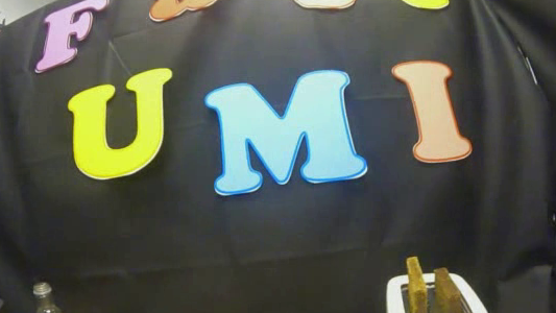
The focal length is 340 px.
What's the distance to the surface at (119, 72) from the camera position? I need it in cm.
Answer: 85.1 cm
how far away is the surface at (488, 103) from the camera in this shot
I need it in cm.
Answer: 78.5 cm
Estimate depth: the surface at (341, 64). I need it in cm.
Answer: 84.1 cm
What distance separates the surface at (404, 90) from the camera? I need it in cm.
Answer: 81.3 cm
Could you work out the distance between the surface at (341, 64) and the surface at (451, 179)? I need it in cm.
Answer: 42.6 cm
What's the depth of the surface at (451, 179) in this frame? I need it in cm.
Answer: 75.0 cm
